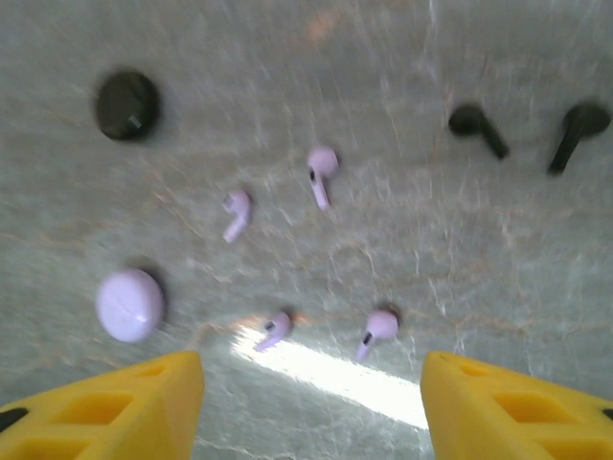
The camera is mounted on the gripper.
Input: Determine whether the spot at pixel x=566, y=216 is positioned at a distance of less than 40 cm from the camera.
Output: Yes.
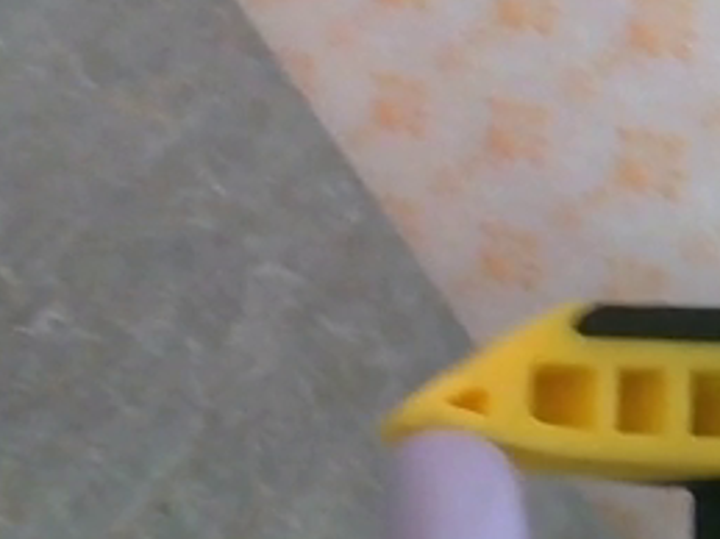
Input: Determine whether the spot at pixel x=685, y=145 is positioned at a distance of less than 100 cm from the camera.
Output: Yes.
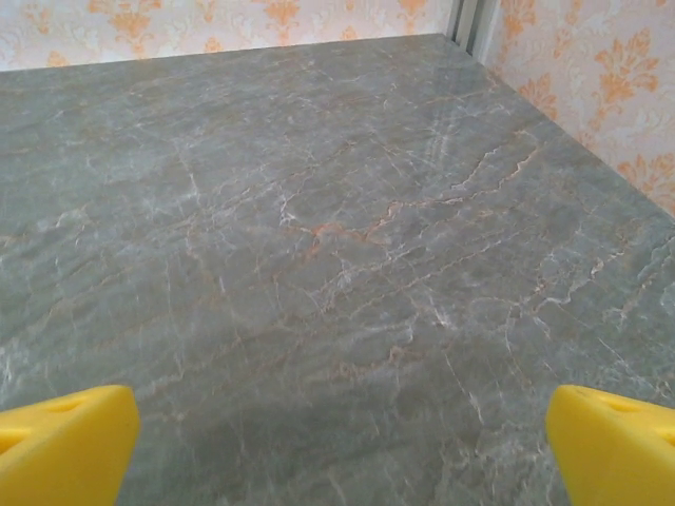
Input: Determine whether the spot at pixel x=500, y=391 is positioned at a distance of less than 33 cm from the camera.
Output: Yes.
